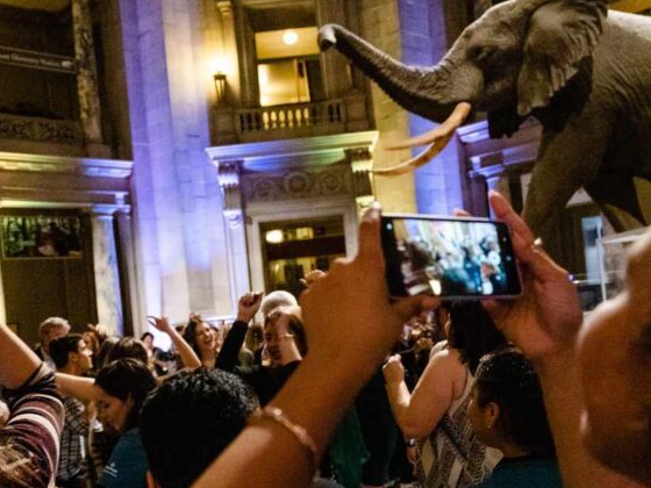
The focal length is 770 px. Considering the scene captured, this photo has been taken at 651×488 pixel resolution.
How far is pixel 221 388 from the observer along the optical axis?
5.22ft

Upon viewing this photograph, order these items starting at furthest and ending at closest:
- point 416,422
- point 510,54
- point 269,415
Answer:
1. point 510,54
2. point 416,422
3. point 269,415

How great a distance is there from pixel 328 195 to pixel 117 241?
5.29 metres

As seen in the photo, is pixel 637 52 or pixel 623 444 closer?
pixel 623 444

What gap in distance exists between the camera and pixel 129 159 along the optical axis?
722 inches

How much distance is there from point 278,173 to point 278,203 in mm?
685

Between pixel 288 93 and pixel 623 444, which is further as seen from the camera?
pixel 288 93

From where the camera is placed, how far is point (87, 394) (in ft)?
13.0

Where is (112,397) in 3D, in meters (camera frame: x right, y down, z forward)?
(-0.93, 0.68, 3.32)

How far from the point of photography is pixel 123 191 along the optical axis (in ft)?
59.9

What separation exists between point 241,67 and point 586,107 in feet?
49.4

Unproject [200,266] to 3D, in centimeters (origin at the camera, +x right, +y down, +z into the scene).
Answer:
(-277, 52, 1708)

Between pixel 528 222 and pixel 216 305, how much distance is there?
14.1 meters

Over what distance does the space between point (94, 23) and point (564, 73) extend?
730 inches

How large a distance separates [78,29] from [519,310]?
1883 cm

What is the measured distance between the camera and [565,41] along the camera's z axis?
3.40m

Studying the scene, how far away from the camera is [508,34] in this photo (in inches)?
142

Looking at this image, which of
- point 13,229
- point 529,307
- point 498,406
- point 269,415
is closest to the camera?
point 269,415

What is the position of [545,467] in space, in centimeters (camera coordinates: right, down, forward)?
(51, 52, 173)

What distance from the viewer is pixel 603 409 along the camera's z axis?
796 millimetres

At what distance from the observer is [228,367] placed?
3883 mm

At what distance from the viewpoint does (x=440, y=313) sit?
135 inches

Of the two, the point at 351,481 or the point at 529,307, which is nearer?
the point at 529,307
